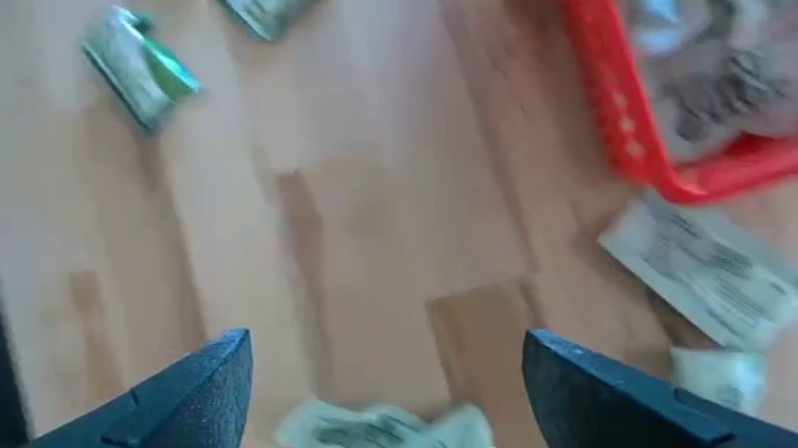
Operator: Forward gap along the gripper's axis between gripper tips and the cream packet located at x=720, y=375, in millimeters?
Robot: around 41 mm
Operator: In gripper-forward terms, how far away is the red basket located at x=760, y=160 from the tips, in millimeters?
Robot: around 22 mm
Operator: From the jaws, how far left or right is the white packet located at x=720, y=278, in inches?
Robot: right by 4.5 in
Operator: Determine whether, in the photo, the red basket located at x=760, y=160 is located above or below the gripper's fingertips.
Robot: above
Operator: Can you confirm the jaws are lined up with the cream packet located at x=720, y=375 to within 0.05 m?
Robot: no
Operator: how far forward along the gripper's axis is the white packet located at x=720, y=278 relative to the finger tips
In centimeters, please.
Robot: around 5.2 cm
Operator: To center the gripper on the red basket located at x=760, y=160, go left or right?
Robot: right
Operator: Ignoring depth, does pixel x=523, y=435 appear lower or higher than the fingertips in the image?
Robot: lower
